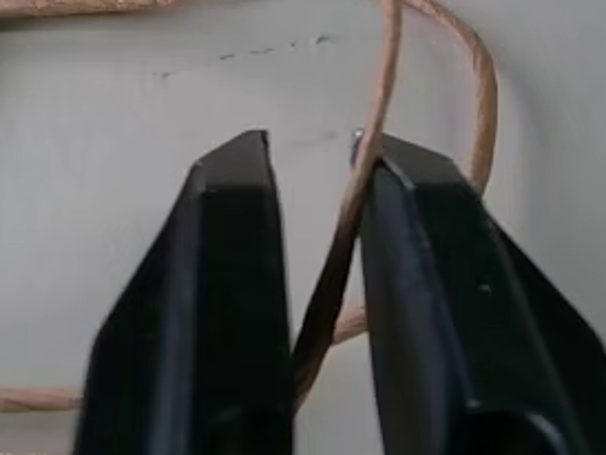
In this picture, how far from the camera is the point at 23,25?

14.7 centimeters

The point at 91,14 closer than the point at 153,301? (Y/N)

N

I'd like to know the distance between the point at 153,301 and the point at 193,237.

0.7 centimeters

